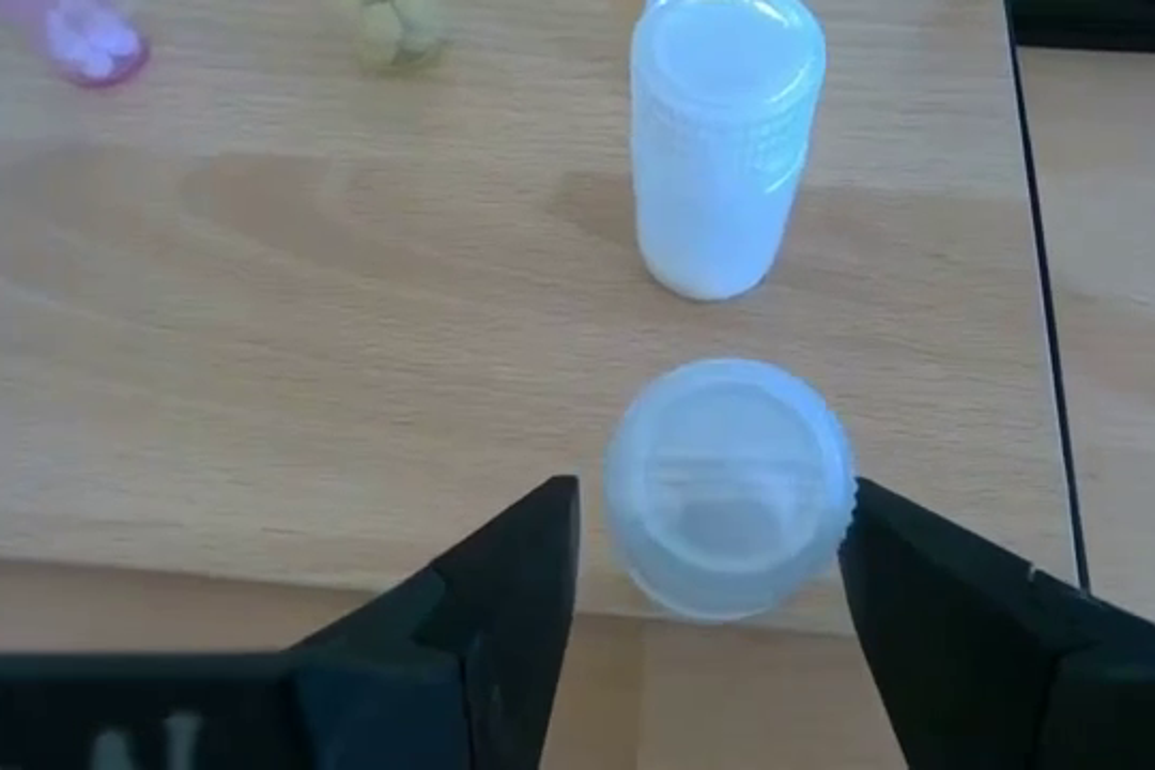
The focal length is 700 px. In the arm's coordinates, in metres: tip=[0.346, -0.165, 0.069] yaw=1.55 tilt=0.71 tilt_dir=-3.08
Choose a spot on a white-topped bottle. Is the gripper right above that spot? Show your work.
White-topped bottle: at (732, 493)
Where the gripper would land: (719, 493)
Gap right in the picture ≈ 0.002 m
Gap up in the picture ≈ -0.002 m
Picture right, in the arm's axes = (cos(yaw), sin(yaw)) = (cos(1.55), sin(1.55)) = (0.021, 1.000)
Picture up, in the arm's axes = (-sin(yaw), cos(yaw)) = (-1.000, 0.021)
Move = gap right · picture right + gap up · picture up = 0.002 · (0.021, 1.000) + (-0.002) · (-1.000, 0.021) = (0.002, 0.002) m
Goal = tip + move = (0.346, -0.165) + (0.002, 0.002) = (0.348, -0.163) m
Distance to move = √(0.002² + 0.002²) = 0.003 m
Lined up (within 0.02 m)? 0.003 < 0.02, so yes
